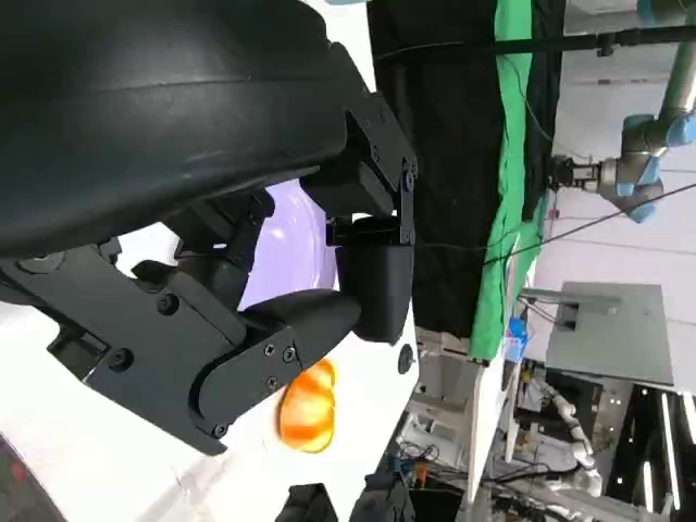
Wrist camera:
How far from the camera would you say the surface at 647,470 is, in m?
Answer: ~3.735 meters
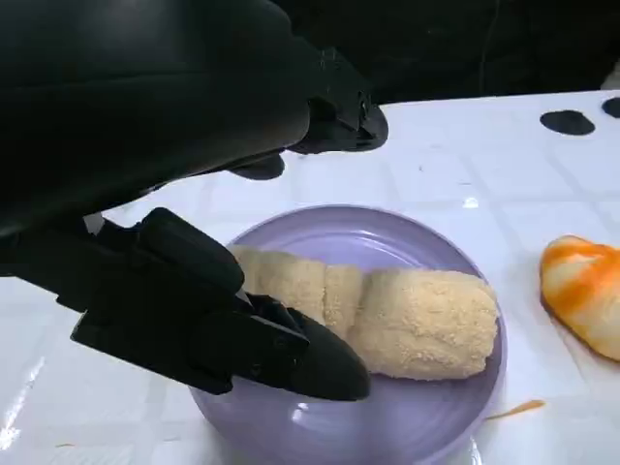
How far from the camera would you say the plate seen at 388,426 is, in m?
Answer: ~0.203 meters
